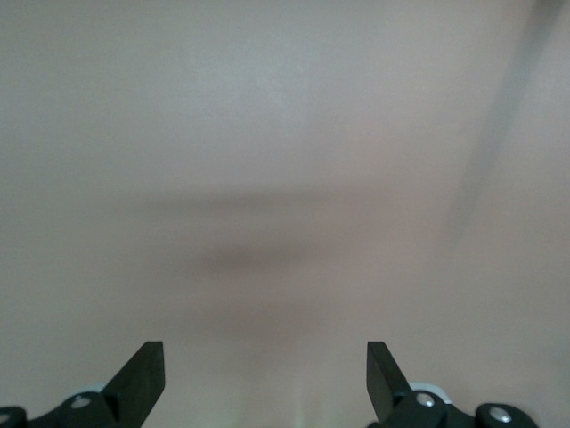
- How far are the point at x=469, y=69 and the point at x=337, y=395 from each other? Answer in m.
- 0.659 m
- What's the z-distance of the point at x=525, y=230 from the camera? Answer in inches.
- 25.5 in
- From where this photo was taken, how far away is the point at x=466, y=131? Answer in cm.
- 58.7 cm
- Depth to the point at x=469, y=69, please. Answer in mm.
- 560 mm
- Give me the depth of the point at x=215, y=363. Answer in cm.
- 66.8 cm
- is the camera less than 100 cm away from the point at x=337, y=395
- yes
